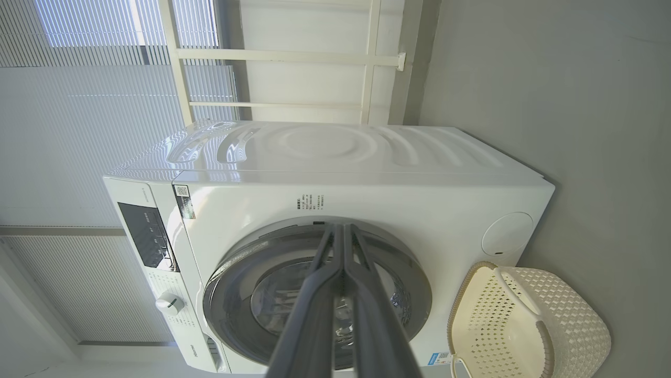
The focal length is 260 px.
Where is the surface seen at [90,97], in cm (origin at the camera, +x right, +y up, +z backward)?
(-122.5, 46.0, -122.2)

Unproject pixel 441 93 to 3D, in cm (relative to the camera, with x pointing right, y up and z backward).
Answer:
(38.2, 35.1, -92.8)

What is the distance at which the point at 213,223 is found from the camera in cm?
44.1

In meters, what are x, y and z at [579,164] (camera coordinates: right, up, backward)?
(0.414, 0.044, -0.424)

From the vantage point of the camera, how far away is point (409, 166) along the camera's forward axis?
1.604ft

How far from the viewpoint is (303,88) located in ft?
3.85

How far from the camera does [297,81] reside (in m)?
1.16

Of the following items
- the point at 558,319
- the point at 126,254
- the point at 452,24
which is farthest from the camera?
the point at 126,254

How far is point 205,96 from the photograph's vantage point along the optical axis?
1.20m

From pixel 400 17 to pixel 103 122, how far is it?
155.1cm

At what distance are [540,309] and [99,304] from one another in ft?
8.81

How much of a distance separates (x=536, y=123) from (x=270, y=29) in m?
1.09

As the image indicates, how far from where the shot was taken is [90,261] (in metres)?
1.68

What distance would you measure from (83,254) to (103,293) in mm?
371

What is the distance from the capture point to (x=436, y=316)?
0.59m

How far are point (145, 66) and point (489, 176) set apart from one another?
148.7 cm

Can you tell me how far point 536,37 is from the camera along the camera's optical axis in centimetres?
50.7

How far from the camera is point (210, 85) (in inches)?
46.45

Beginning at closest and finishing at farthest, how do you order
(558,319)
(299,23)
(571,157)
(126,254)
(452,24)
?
(558,319) < (571,157) < (452,24) < (299,23) < (126,254)

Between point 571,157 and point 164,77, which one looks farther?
point 164,77

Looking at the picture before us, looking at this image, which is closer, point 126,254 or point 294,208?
point 294,208

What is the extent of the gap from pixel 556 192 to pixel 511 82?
284 mm

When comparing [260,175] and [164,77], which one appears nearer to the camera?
[260,175]
